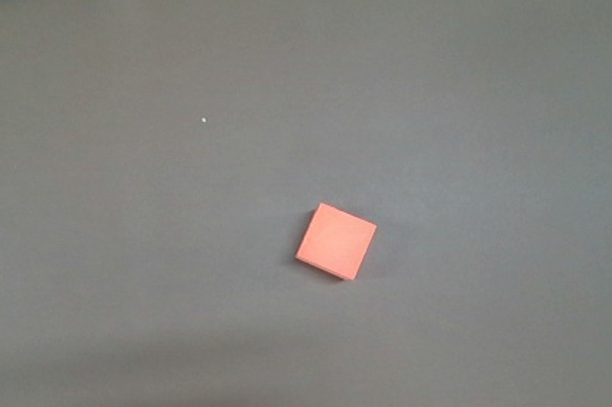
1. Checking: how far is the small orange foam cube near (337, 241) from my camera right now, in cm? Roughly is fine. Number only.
55
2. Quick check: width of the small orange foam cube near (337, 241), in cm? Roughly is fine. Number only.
7
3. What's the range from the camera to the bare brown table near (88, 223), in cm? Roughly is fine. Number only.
62
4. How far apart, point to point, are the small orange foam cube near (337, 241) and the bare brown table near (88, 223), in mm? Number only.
280
